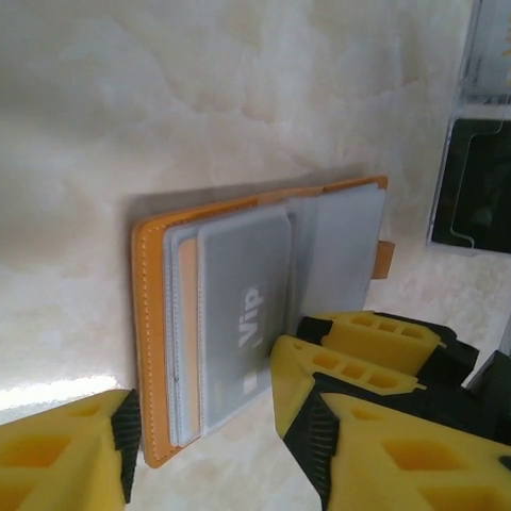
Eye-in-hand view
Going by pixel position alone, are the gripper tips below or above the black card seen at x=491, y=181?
below
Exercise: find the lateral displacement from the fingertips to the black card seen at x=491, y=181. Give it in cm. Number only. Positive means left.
-18.1
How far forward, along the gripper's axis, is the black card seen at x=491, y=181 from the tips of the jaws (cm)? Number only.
21.0
